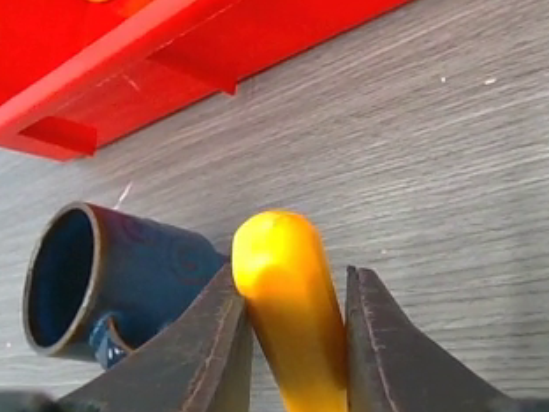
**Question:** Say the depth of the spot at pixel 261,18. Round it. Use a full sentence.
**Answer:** The spot at pixel 261,18 appears at a camera distance of 12 inches.

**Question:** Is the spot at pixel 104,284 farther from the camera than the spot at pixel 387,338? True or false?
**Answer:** True.

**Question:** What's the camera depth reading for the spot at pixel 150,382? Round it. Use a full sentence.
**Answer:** Along the camera's viewing axis, the spot at pixel 150,382 is 3 inches out.

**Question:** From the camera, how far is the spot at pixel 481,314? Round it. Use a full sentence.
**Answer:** The spot at pixel 481,314 lies at roughly 9 inches from the camera.

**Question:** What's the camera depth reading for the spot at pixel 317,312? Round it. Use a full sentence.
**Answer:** Relative to the camera, the spot at pixel 317,312 sits at a depth of 5 inches.

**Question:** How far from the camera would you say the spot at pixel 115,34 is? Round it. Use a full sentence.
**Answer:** The distance from the camera to the spot at pixel 115,34 is 12 inches.

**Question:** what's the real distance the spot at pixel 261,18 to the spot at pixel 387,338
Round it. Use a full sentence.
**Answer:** In the real scene, the spot at pixel 261,18 and the spot at pixel 387,338 are separated by 9 inches, point to point.

